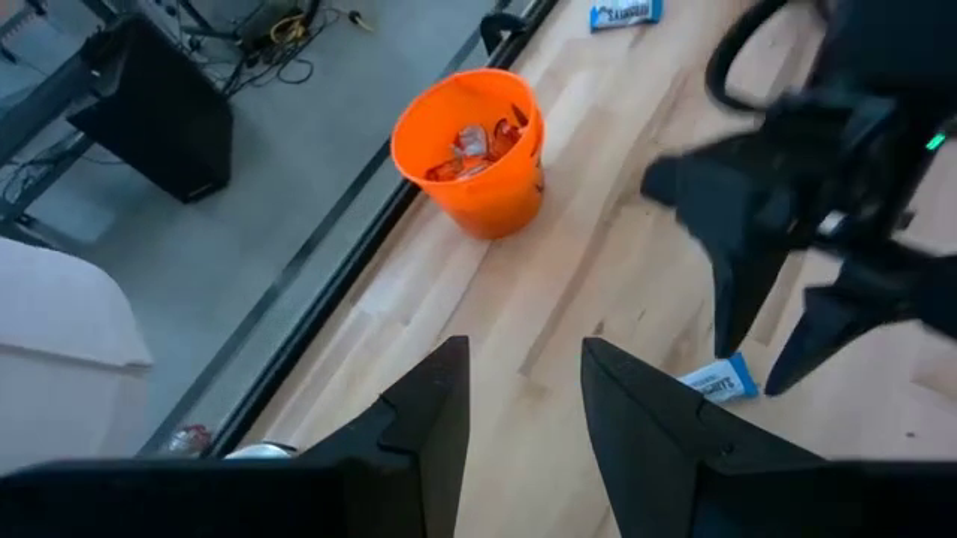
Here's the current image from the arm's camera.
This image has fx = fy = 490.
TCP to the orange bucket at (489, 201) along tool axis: 35.7 cm
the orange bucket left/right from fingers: 0.5 cm to the left
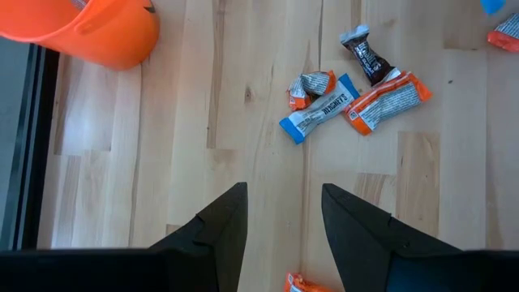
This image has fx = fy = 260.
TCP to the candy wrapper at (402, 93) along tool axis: 18.3 cm
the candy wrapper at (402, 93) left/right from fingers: 13.8 cm to the right
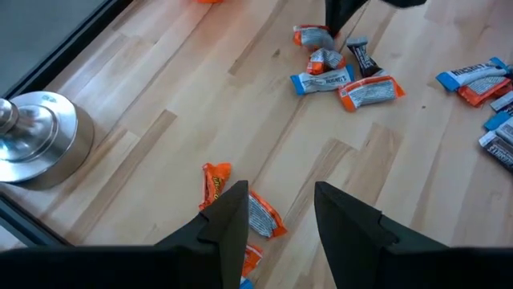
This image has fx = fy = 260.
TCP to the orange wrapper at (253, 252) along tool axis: 13.5 cm
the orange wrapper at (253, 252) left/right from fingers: 1.6 cm to the left
